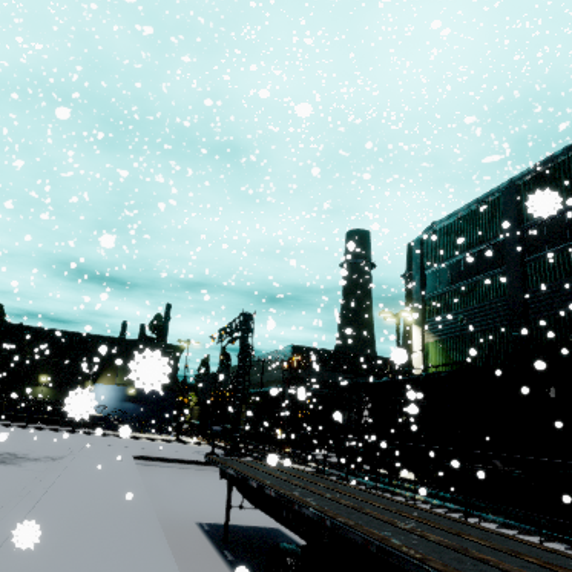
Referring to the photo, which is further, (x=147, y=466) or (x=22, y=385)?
(x=22, y=385)

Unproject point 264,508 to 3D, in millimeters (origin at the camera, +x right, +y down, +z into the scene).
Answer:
(-453, 4058, 9004)

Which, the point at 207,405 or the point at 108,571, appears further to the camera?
the point at 207,405

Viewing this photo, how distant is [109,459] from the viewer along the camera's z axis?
2060 cm

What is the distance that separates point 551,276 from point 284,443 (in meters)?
32.6

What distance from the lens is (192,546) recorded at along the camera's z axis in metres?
10.0

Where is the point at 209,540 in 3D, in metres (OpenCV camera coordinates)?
(-1.75, 5.60, 10.72)

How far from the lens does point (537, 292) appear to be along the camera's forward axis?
2411 cm

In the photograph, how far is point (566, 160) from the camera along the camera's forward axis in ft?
77.8

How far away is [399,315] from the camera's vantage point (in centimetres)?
3296

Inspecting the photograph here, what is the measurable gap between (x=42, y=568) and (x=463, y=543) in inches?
199

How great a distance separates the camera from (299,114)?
14.7 ft

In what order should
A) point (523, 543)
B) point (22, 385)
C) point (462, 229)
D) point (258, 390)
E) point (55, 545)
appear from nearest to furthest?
point (523, 543) → point (55, 545) → point (462, 229) → point (22, 385) → point (258, 390)

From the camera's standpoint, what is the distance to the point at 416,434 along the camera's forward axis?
72.7 ft

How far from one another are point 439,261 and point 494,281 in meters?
5.05

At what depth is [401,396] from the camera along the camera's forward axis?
23686mm

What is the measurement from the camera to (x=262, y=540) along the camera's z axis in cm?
1141

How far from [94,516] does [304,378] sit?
4560 centimetres

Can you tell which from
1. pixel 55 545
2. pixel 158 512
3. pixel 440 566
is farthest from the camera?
pixel 158 512

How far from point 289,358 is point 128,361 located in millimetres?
20141

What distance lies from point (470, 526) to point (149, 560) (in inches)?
172

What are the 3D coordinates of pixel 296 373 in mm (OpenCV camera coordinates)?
(773, 9566, 53917)

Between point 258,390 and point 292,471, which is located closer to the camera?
point 292,471
